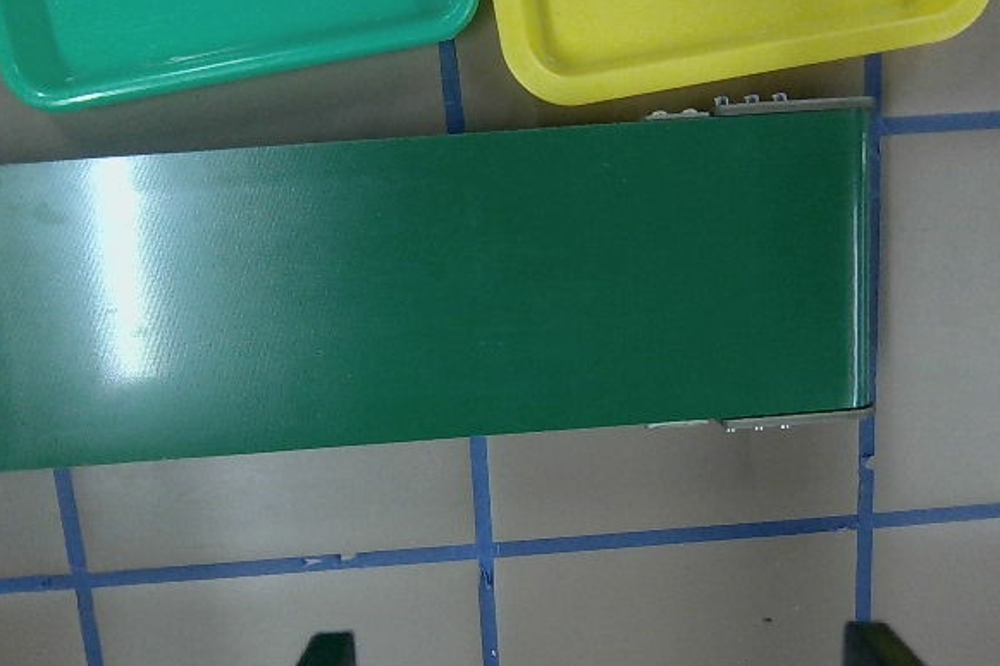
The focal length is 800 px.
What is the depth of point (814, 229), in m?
0.40
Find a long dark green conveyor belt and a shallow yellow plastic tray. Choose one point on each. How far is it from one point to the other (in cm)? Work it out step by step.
Long dark green conveyor belt: at (656, 271), depth ≈ 39.6 cm
Shallow yellow plastic tray: at (603, 21), depth ≈ 43.7 cm
Gap in the image plane ≈ 14.3 cm
Depth gap = 43.7 − 39.6 = 4.1 cm
Straight-line distance = √(gap in the image plane² + depth gap²) = √(14.3² + 4.1²) = 14.9 cm
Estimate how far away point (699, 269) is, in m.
0.40
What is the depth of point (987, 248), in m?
0.47
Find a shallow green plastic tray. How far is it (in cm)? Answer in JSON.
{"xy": [93, 21], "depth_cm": 42.6}
